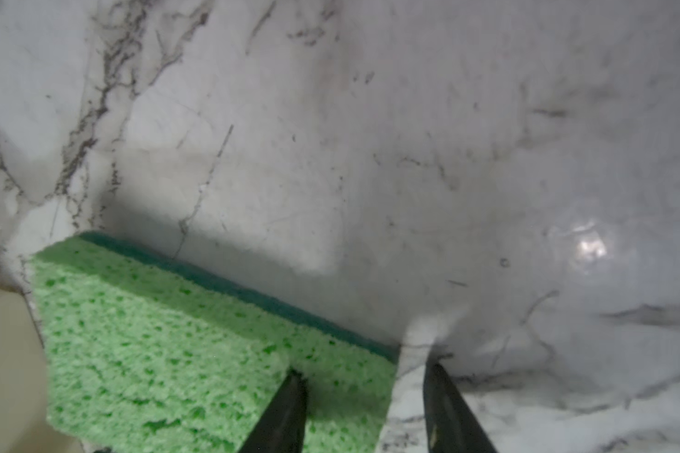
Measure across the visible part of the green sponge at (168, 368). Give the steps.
Actual span ≈ 11.3 cm
Opposite edges: (40, 319), (374, 448)
Span in pixels = √((374 − 40)² + (448 − 319)²) = 358 px
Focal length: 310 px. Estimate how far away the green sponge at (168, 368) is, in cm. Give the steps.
Distance from the camera = focal length × actual span ÷ span in pixels = 310 × 11.3 ÷ 358 = 9.8 cm
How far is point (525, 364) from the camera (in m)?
0.083
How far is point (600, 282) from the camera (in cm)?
7.2
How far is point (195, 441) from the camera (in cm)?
10.3
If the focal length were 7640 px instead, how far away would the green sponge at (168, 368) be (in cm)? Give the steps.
Distance from the camera = focal length × actual span ÷ span in pixels = 7640 × 11.3 ÷ 358 = 241.2 cm
